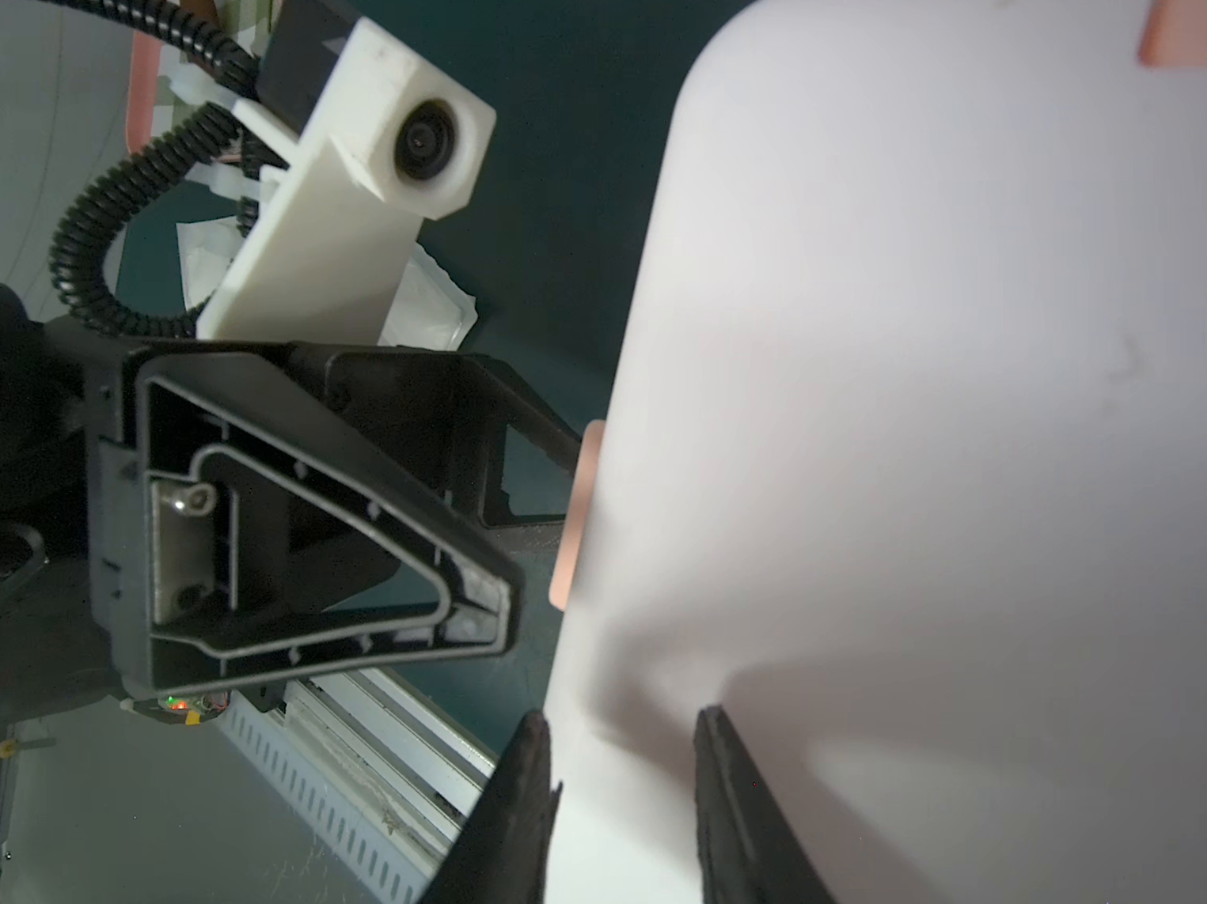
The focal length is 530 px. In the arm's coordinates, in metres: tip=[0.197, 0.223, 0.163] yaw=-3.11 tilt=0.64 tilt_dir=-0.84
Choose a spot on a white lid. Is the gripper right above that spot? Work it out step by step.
White lid: pixel (988, 470)
Spot straight below the gripper: (611, 748)
Offset right in the picture: about 0.056 m
Offset up in the picture: about 0.047 m
Picture right, in the arm's axes = (cos(yaw), sin(yaw)) = (cos(-3.11), sin(-3.11)) = (-1.000, -0.032)
Picture up, in the arm's axes = (-sin(yaw), cos(yaw)) = (0.032, -1.000)
Move = offset right * picture right + offset up * picture up = 0.056 * (-1.000, -0.032) + 0.047 * (0.032, -1.000) = (-0.054, -0.049) m
New position = tip + move = (0.197, 0.223) + (-0.054, -0.049) = (0.143, 0.174) m
Distance to move = sqrt((-0.054)^2 + (-0.049)^2) = 0.073 m
Lined up (within 0.02 m)? 0.073 >= 0.02, so no
